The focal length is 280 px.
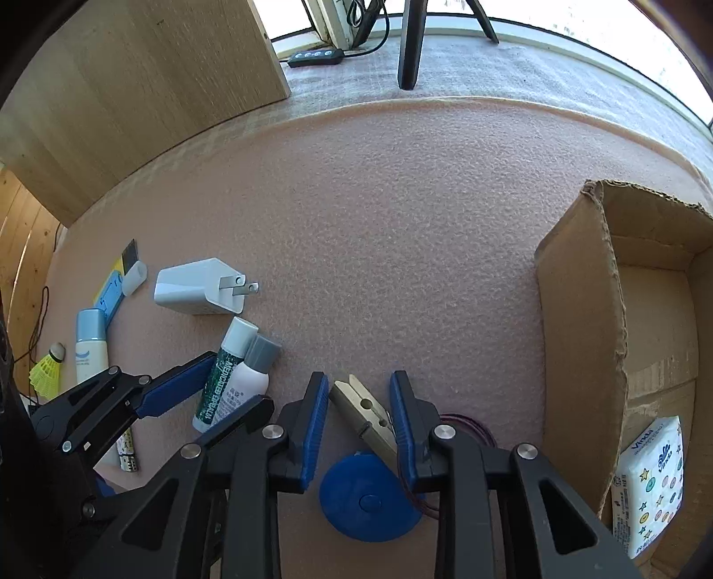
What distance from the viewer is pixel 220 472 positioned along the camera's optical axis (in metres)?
0.06

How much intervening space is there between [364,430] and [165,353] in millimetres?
149

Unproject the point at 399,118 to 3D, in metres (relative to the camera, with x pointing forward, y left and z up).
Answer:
(0.164, -0.031, 0.140)

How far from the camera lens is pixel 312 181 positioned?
0.537 ft

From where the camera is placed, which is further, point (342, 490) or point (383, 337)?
point (383, 337)

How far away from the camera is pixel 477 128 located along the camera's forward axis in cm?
15.0

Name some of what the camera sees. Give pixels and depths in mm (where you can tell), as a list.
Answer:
- tissue pack (648,486)
- wooden peg (362,412): 112 mm

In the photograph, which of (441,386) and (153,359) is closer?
(441,386)

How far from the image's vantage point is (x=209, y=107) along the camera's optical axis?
19.6 cm

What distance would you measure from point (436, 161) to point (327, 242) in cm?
8.6

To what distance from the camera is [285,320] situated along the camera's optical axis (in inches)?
5.68

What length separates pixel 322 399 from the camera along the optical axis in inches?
4.10

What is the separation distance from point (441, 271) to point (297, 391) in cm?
9.5

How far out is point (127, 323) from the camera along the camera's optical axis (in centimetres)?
17.7

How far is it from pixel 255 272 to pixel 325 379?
0.08m

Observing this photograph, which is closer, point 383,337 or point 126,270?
point 383,337

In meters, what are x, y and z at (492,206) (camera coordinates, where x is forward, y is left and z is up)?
(0.135, -0.076, 0.058)

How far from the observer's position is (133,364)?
166 mm
